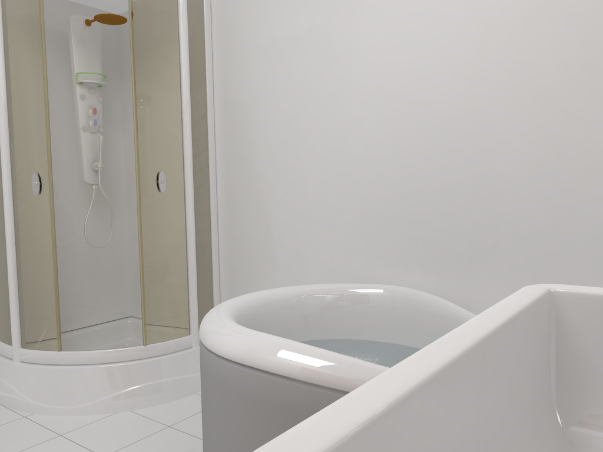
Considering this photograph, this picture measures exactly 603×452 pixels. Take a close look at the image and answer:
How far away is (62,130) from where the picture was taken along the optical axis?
3.10 meters

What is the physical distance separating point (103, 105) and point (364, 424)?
3384 mm

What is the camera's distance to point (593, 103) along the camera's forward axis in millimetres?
1806

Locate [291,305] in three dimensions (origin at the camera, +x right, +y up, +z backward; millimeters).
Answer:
(-40, -328, -2161)

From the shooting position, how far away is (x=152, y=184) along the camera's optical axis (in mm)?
2592

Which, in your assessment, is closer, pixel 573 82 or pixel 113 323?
pixel 573 82

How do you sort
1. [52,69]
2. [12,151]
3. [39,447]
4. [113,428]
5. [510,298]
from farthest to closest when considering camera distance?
[52,69] > [12,151] > [113,428] > [39,447] > [510,298]

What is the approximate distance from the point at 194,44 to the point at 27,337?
1.71m

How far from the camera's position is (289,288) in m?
2.20

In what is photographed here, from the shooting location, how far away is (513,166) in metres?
1.98

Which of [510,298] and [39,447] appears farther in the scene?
[39,447]

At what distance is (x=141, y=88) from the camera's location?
8.33 feet

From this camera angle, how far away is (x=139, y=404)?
2.58m

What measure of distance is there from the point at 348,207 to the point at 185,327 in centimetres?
109

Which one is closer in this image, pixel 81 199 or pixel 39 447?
pixel 39 447

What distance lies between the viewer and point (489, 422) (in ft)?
1.65

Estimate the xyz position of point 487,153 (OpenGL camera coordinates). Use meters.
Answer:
(0.72, 0.28, -2.04)

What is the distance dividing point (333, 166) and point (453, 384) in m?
2.09

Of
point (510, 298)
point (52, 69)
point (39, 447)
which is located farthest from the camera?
point (52, 69)

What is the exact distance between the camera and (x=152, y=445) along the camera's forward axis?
220 centimetres

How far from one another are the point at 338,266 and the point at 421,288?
1.41 ft

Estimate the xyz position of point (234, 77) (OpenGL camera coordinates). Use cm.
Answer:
(-36, 80, -282)

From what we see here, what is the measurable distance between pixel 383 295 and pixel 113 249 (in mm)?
1984
